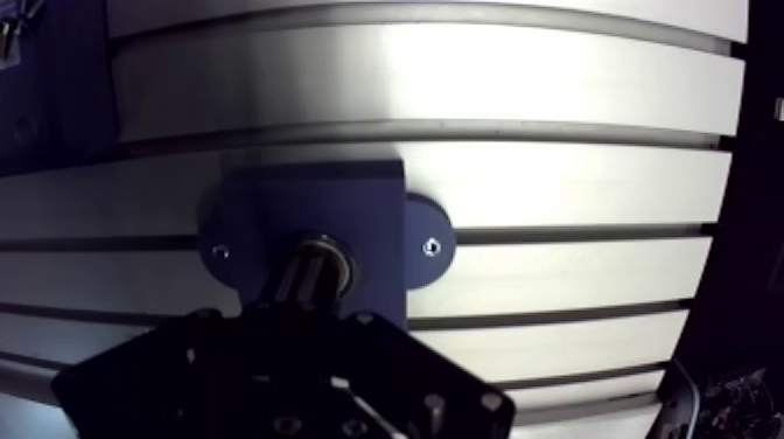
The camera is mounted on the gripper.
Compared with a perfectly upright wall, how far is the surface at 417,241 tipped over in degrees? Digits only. 86
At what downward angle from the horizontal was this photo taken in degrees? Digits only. 66
